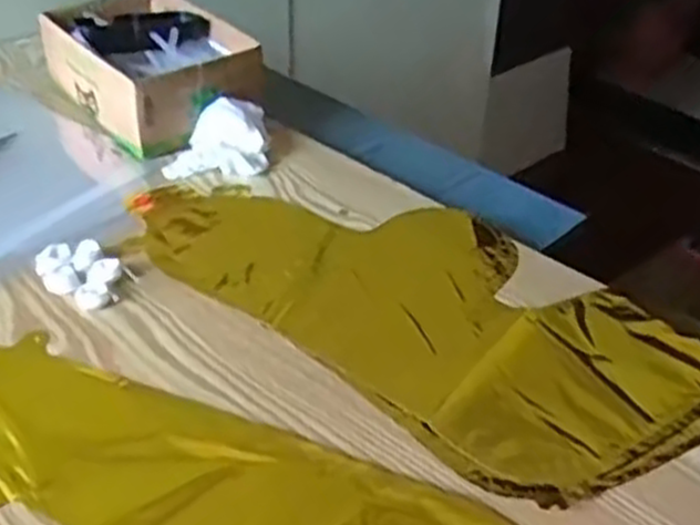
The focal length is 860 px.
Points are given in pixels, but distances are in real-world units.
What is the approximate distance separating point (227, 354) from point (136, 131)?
0.257 metres

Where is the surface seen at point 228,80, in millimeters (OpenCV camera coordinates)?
(-102, -153, 722)

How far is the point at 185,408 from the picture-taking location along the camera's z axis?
488 mm

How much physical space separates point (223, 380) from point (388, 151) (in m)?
0.362

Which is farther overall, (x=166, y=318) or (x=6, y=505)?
(x=166, y=318)

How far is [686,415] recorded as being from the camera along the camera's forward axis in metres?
0.491

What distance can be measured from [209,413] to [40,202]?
28.6 cm

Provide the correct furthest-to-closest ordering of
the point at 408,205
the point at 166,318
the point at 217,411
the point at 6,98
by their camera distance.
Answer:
the point at 6,98
the point at 408,205
the point at 166,318
the point at 217,411

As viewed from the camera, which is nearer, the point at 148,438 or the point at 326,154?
the point at 148,438

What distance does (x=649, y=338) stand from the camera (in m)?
0.546

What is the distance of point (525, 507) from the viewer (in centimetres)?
43.6

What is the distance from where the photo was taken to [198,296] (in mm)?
568

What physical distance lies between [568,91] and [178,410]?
204.7 cm

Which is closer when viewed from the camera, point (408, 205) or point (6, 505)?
point (6, 505)

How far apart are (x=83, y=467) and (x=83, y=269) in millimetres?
170

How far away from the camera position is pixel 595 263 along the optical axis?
8.170 ft

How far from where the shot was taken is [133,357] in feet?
1.724

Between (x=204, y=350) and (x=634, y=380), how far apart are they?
25.8 cm

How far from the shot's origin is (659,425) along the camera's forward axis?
0.484 meters

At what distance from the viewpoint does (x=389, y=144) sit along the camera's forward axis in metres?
0.807

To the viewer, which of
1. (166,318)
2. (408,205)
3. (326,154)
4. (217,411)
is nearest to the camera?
(217,411)

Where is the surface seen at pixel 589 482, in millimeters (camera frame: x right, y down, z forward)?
(125, 115, 451)

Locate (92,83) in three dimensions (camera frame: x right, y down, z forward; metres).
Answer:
(-0.219, -0.152, 0.735)
